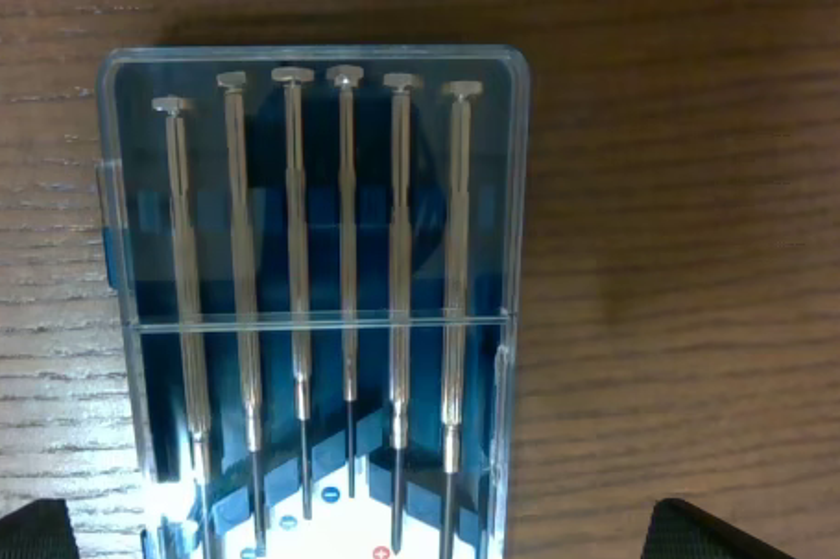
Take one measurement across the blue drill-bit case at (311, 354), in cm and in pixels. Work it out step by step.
True size ~ 7.4 cm
Edges: (128, 354), (514, 354)
Size in pixels = 514 - 128 = 386 px
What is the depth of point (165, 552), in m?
0.127
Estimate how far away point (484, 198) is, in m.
0.109
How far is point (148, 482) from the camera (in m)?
0.122
